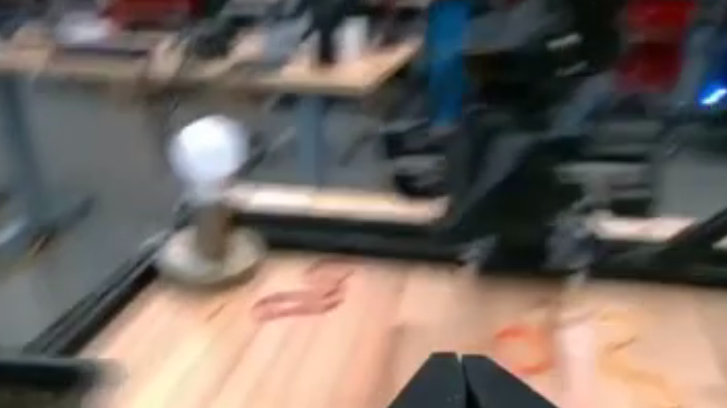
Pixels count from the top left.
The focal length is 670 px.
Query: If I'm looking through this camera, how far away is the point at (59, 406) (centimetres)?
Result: 19.1
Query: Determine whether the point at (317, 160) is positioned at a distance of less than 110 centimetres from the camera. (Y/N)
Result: N
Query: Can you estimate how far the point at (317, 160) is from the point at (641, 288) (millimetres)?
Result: 1841
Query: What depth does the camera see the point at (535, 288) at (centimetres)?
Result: 65.1
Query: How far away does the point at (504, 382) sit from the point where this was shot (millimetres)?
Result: 89
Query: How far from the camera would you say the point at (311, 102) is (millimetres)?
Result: 2261
